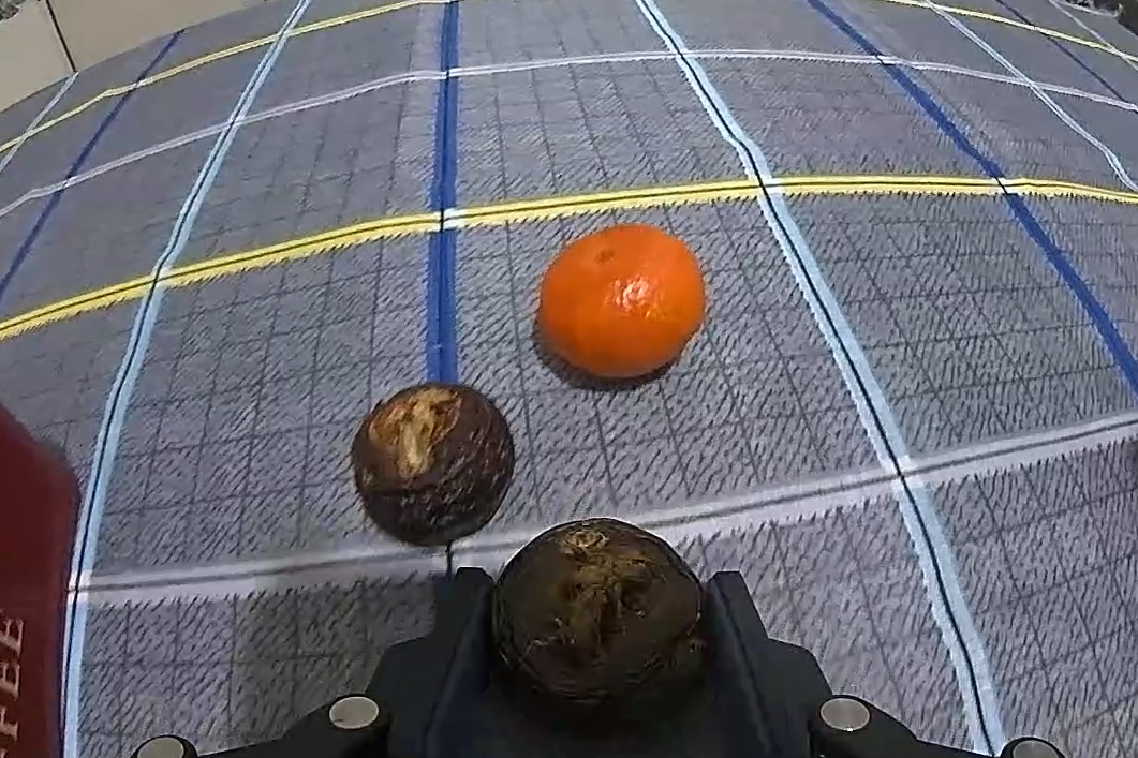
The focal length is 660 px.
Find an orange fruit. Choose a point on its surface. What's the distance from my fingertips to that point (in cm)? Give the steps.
Where the fingertips would meet: at (594, 588), depth ≈ 13.1 cm
Orange fruit: at (625, 293), depth ≈ 13.9 cm
Ahead = object depth - fingertip depth = 13.9 - 13.1 = 0.8 cm
Right of the fingertips ≈ 0.7 cm
Down from the fingertips ≈ -6.1 cm
Total distance = √(ahead² + right² + down²) = √(0.8² + 0.7² + (-6.1)²) = 6.2 cm
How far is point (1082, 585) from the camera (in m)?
0.124
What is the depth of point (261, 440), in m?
0.150
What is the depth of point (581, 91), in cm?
24.1
